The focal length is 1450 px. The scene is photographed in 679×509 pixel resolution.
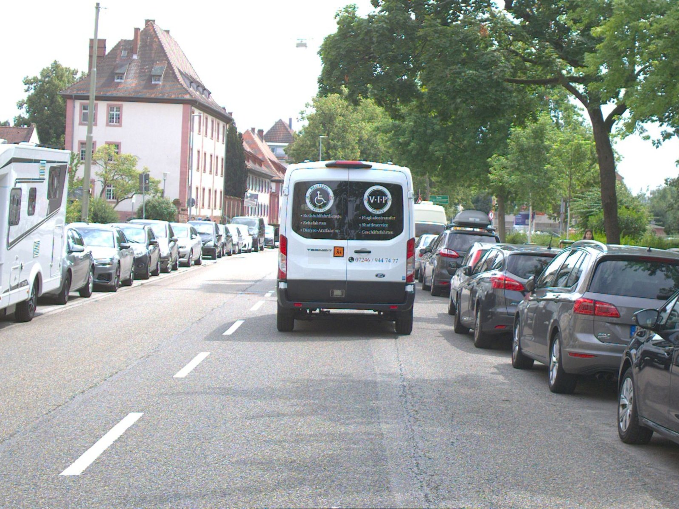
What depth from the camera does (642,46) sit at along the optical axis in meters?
27.0

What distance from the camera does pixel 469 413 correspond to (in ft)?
41.0

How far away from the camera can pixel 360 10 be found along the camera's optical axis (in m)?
37.6

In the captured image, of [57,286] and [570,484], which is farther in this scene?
[57,286]

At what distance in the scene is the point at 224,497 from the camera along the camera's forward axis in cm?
823

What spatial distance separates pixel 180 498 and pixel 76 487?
2.66ft

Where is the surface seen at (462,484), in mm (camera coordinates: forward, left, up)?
(8794, -745, -1380)

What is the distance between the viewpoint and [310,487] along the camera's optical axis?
8.63 m

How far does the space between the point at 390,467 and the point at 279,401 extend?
148 inches

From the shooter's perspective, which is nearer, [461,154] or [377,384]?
[377,384]

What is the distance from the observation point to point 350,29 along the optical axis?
38.0 meters

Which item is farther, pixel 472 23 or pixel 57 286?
pixel 472 23

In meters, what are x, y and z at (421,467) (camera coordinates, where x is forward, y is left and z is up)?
(9.32, -0.53, -1.36)

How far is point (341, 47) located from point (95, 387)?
25379 millimetres

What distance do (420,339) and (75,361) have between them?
225 inches

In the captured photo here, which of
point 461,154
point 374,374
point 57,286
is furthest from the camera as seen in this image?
point 461,154

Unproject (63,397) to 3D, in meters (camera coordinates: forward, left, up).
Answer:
(13.13, 2.49, -1.28)

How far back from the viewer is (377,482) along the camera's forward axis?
8829 mm

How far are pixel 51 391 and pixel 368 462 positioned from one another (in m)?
5.07

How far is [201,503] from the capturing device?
8139 millimetres

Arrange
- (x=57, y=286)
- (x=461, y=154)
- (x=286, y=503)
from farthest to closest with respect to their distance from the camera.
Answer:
(x=461, y=154) → (x=57, y=286) → (x=286, y=503)

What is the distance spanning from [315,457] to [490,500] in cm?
177

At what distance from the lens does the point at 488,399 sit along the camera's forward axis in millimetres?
13607
